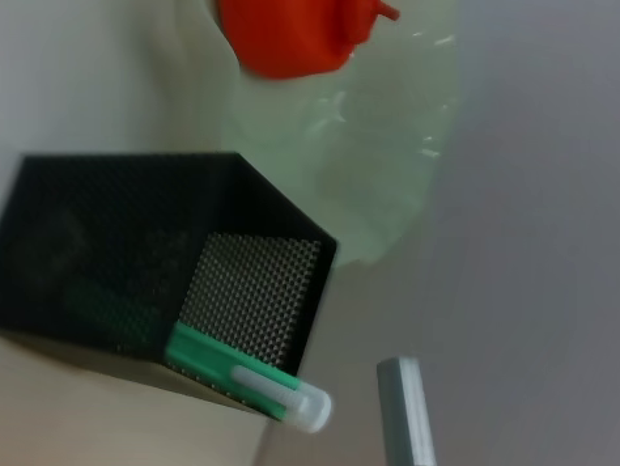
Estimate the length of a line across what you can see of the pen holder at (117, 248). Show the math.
True size ≈ 12.6 cm
Opposite edges: (3, 212), (317, 309)
Size in the image = √((317 − 3)² + (309 − 212)²) = 329 px
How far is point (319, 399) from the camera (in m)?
0.272
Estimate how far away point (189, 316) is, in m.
0.321
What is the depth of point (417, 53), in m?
0.466
